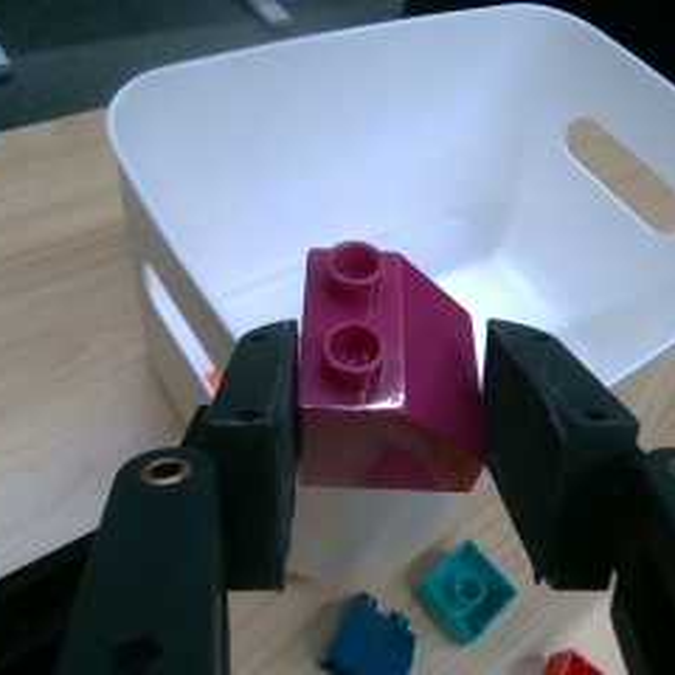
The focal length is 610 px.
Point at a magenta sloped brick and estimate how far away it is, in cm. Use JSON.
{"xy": [386, 352], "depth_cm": 9.7}
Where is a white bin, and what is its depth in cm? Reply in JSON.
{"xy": [434, 136], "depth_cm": 35.2}
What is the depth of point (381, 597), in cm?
27.8
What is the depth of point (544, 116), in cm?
35.0
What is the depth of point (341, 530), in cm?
20.0
